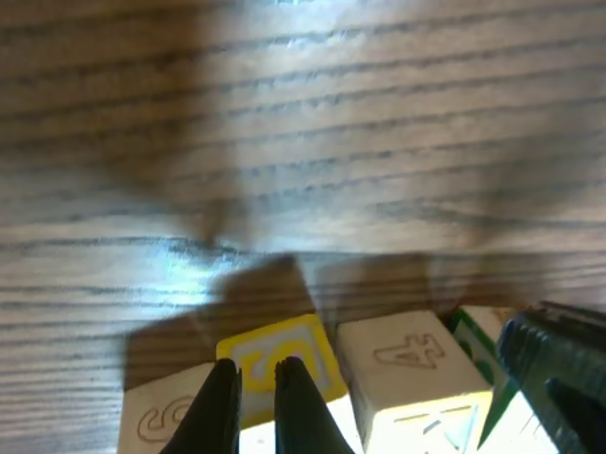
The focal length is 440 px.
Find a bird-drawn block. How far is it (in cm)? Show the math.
Location: (421, 392)
Edges: (355, 406), (478, 374)
Size in pixels = √((478 − 355)² + (406 − 374)²) = 127 px
Physical size ≈ 3.2 cm
Distance from the camera = focal length × physical size ÷ size in pixels = 440 × 3.2 ÷ 127 = 11.1 cm
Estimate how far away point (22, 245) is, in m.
0.100
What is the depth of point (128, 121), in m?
0.091
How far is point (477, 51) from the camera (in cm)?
9.4
